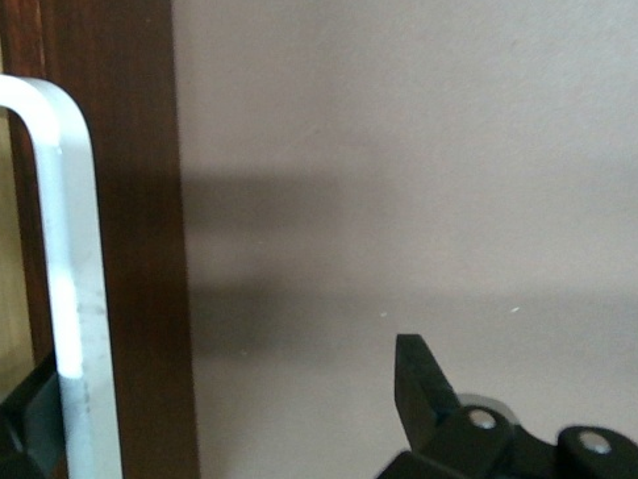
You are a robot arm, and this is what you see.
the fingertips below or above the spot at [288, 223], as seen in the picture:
Below
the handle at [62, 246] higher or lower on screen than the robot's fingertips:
Higher
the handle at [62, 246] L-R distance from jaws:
Left 4.1 cm
